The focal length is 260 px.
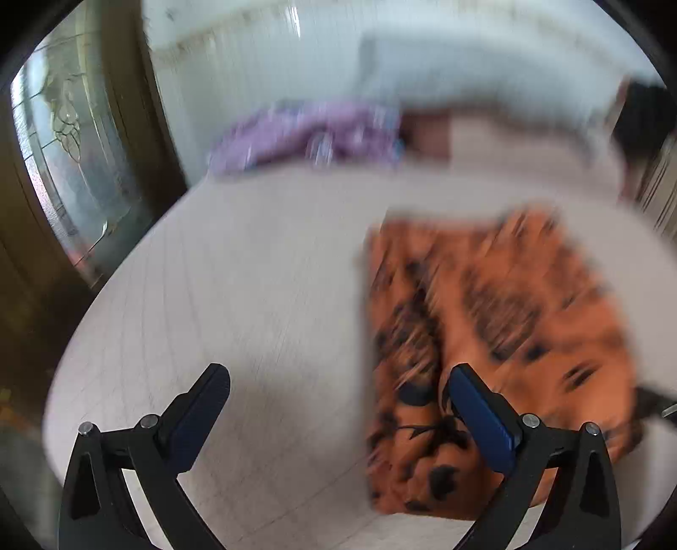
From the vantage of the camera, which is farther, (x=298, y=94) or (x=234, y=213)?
(x=298, y=94)

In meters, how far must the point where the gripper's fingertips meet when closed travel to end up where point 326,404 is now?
0.058

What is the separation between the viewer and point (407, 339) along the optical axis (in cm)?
14.9

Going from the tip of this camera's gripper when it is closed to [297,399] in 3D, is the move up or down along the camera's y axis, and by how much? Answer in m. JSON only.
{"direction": "down", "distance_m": 0.043}

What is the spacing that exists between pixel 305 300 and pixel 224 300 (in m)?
0.089

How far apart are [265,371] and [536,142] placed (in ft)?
2.366

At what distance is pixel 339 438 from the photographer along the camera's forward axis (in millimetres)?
148

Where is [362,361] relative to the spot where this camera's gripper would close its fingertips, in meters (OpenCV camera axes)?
(0.018, 0.019, 0.059)

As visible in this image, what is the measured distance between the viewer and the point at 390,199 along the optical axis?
373 mm

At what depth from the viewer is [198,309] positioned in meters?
0.247

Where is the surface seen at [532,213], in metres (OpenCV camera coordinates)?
(0.214, -0.083, 0.218)

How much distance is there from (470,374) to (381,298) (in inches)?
4.10

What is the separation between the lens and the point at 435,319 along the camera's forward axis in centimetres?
15.3

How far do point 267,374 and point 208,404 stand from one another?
10.5cm

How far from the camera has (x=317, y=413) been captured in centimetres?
16.2

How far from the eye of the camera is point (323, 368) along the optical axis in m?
0.188

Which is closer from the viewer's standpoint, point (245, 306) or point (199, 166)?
point (245, 306)

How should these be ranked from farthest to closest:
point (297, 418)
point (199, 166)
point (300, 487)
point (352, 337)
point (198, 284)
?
point (199, 166)
point (198, 284)
point (352, 337)
point (297, 418)
point (300, 487)

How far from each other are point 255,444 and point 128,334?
218mm

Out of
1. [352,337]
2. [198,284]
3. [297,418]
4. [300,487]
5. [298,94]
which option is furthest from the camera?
[298,94]

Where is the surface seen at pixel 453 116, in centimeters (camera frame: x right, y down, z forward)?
(26.0, -39.1, 44.6)

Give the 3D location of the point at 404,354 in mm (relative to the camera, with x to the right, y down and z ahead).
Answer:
(38, 37, 143)

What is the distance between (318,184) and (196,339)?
33.3 centimetres

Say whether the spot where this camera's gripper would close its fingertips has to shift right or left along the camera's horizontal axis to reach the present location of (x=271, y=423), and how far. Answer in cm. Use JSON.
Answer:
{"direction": "left", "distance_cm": 4.6}

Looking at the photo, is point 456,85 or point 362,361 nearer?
point 362,361

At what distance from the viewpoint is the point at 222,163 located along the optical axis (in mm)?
521

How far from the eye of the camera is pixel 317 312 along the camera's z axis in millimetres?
230
